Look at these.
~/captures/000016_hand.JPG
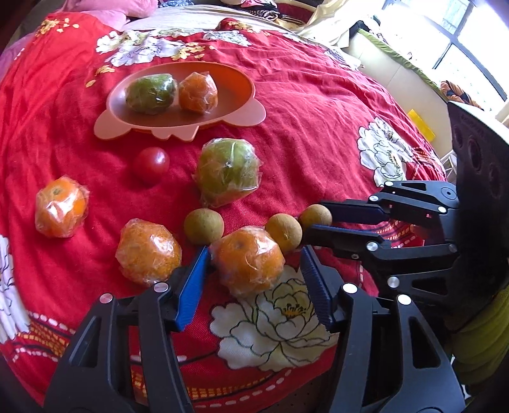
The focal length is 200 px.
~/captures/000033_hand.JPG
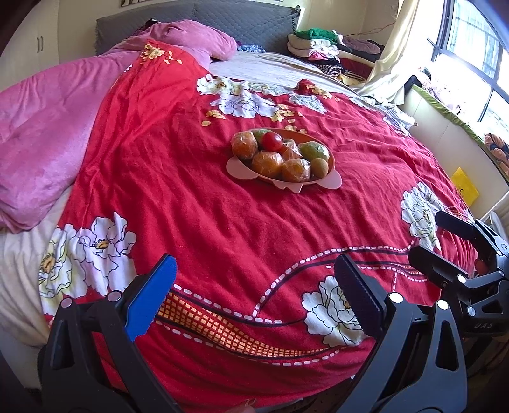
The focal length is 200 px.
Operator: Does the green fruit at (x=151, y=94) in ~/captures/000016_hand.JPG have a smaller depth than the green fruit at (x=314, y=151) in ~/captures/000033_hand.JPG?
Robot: Yes.
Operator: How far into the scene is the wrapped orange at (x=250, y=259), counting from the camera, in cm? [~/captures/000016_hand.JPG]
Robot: About 9.9 cm.
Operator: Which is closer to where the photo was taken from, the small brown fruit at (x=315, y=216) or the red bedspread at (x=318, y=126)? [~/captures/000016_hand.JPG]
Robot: The small brown fruit.
